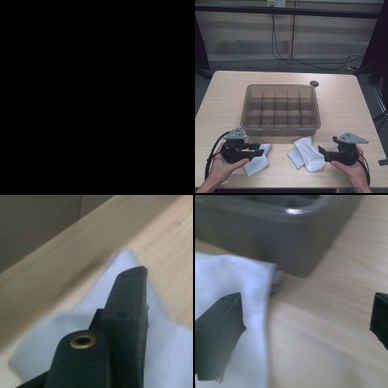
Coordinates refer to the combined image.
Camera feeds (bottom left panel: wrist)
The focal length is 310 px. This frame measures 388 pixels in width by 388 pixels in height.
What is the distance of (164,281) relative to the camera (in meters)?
0.186

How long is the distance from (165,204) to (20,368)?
146mm

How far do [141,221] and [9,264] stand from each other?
0.296 feet

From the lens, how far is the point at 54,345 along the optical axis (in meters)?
0.162

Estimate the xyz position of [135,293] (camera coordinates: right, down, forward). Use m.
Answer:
(0.011, 0.000, 0.086)

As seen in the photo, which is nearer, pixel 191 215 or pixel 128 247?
pixel 128 247

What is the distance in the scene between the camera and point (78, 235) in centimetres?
19.6

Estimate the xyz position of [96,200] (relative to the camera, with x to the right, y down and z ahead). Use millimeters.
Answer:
(0, -58, 196)

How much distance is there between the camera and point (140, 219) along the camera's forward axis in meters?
0.208

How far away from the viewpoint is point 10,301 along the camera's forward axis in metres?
0.170

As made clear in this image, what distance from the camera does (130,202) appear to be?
21.5cm

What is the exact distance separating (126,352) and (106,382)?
0.047ft

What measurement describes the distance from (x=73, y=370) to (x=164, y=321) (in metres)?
0.116

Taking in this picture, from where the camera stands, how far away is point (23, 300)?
17.1 cm

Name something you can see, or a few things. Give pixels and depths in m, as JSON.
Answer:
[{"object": "sock", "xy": [183, 384], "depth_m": 0.156}]

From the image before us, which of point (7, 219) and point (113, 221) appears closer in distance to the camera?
point (7, 219)

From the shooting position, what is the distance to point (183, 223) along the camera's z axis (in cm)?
21.2
